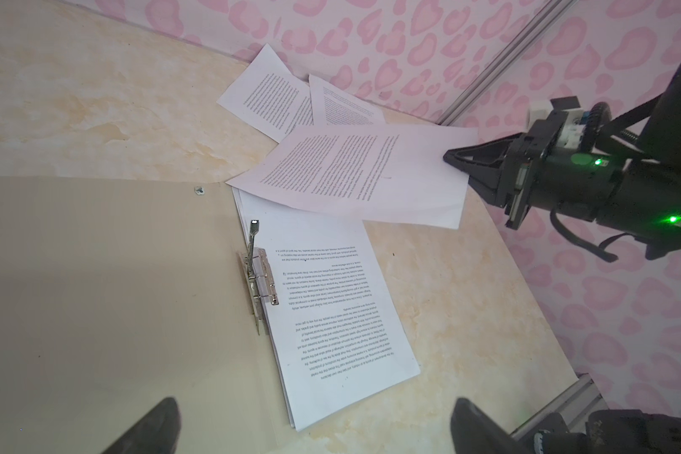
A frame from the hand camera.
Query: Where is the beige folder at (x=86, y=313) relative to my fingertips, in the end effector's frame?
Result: 209 mm to the left; 78 mm down; 152 mm forward.
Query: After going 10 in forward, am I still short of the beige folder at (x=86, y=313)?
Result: No.
